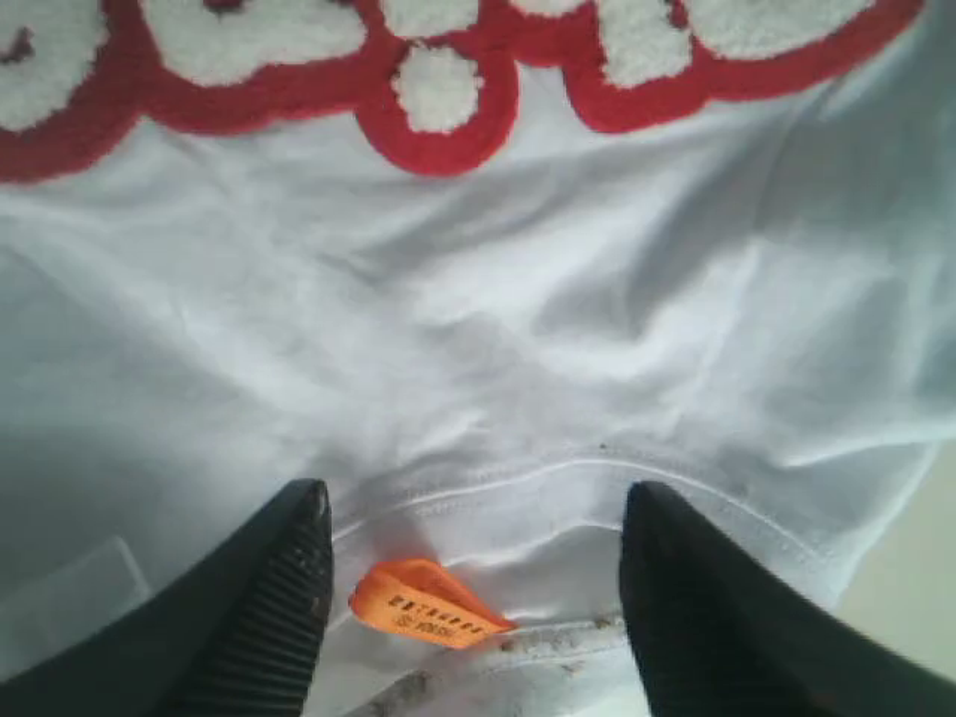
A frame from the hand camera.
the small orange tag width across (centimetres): 1.9
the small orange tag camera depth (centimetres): 17.1
